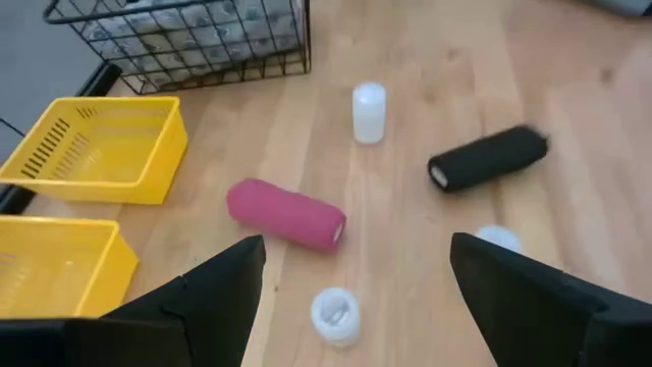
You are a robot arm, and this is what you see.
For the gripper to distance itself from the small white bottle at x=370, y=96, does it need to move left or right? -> left
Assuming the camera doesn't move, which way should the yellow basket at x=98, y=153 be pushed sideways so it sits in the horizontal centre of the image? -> right
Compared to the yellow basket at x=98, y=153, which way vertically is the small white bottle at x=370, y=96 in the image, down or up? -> up
